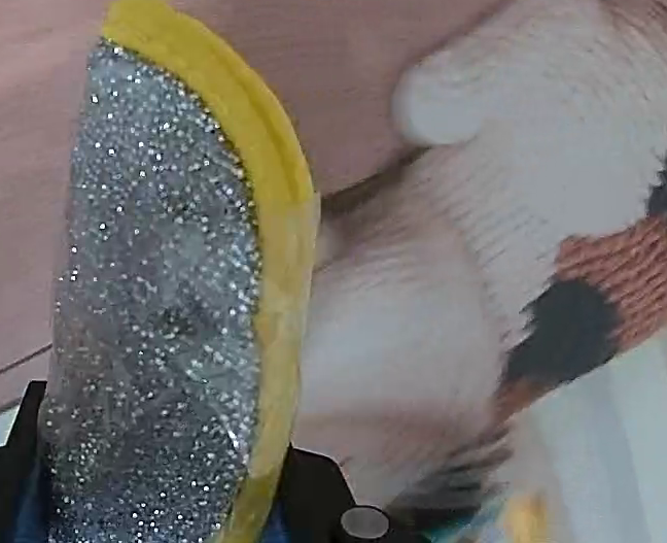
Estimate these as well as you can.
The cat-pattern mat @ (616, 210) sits 15.6 cm from the camera.
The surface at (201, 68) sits 8.7 cm from the camera.
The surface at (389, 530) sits 8.1 cm from the camera.
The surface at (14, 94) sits 13.6 cm from the camera.
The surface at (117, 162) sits 8.8 cm from the camera.
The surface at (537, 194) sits 15.3 cm from the camera.
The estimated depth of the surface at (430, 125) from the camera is 14.8 cm.
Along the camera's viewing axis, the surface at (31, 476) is 8.3 cm out.
